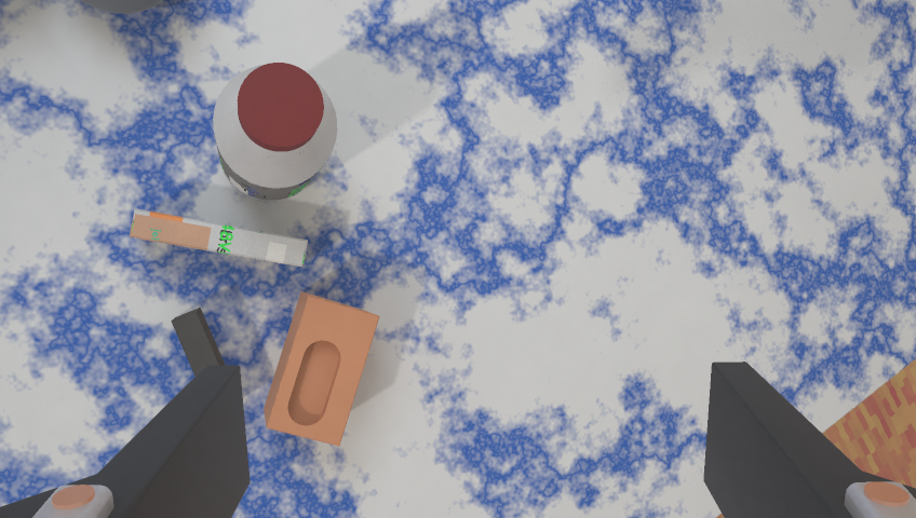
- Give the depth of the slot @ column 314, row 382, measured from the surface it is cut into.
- Approximately 0.3 inches.
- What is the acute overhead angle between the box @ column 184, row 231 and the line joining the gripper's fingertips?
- Approximately 11 deg.
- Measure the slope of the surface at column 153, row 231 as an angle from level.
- Approximately 0 deg.
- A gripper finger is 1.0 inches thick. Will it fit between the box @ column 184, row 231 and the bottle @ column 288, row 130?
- Nope.
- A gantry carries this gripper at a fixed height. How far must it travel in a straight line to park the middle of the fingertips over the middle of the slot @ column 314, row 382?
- Approximately 1.1 inches.
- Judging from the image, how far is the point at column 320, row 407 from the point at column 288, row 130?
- Approximately 5.9 inches.
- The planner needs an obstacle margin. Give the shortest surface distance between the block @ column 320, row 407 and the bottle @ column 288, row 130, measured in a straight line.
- Approximately 1.9 inches.
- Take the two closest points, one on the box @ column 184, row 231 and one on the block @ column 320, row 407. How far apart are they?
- Approximately 0.5 inches.
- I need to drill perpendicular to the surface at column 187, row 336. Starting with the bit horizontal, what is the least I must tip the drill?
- Approximately 90 deg.
